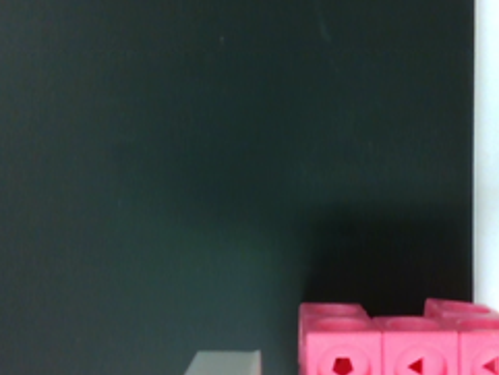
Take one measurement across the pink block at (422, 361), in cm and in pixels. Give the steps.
Real size: about 1.9 cm
Opposite edges: (384, 361), (456, 361)
Size in pixels = 456 - 384 = 72 px
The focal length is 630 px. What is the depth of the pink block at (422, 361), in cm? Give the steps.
Depth = focal length * real size / size in pixels = 630 * 1.9 / 72 = 16.6 cm
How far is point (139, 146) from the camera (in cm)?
19.8
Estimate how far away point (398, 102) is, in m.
0.200
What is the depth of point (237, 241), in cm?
20.1
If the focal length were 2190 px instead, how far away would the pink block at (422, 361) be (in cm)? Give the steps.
Depth = focal length * real size / size in pixels = 2190 * 1.9 / 72 = 57.8 cm
